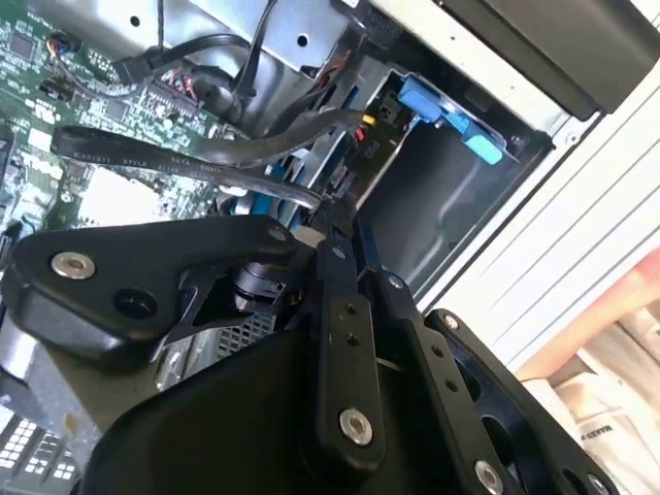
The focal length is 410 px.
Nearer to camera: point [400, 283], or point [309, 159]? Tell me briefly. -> Point [400, 283].
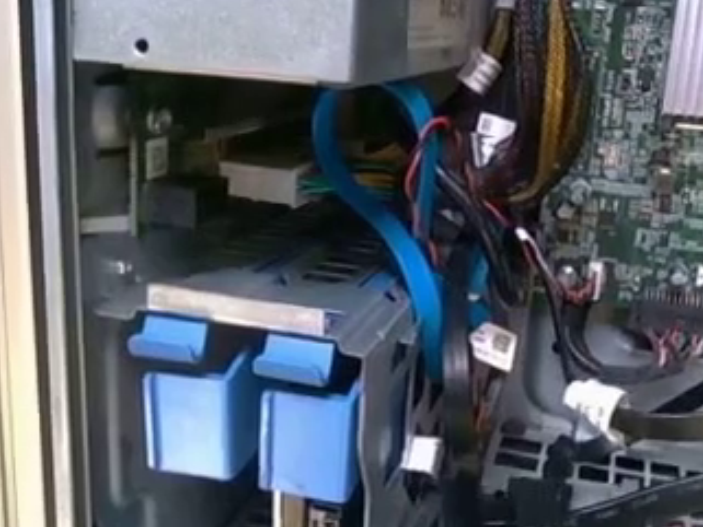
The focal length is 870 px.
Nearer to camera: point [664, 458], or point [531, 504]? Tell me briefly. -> Point [531, 504].
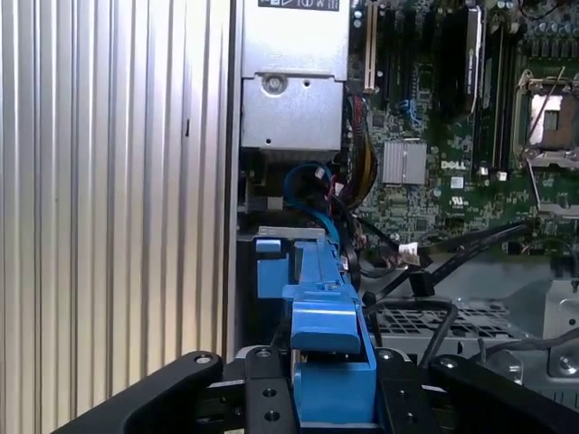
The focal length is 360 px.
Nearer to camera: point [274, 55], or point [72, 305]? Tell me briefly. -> Point [274, 55].
